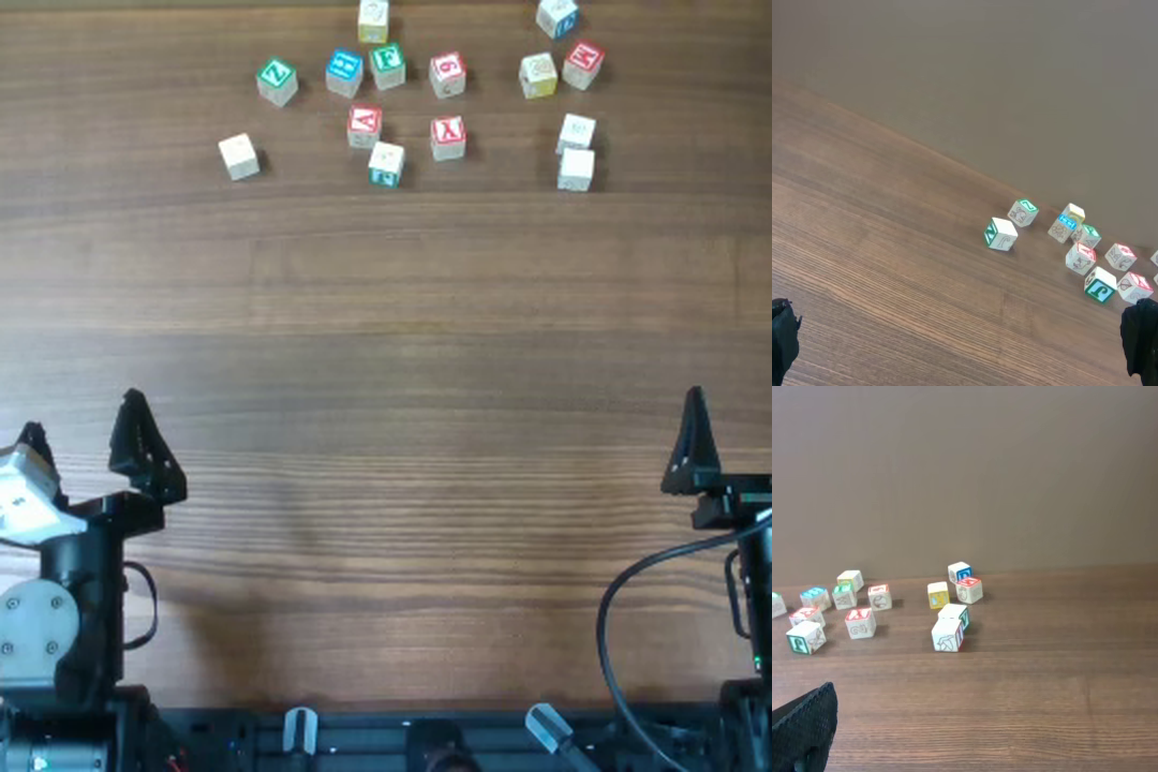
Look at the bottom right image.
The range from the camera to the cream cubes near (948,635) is forty-two centimetres.
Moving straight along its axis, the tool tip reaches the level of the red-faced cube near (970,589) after forty centimetres.
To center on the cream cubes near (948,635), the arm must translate left.
